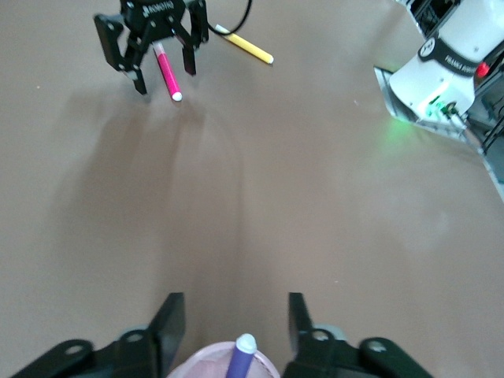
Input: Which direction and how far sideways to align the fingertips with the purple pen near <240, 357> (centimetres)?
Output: 0.2 right
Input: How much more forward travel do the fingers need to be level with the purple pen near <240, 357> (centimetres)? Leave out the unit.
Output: 1.3
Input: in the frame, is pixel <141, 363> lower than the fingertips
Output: yes
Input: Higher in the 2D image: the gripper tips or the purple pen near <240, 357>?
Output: the gripper tips
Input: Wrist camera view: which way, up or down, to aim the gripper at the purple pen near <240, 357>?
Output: down
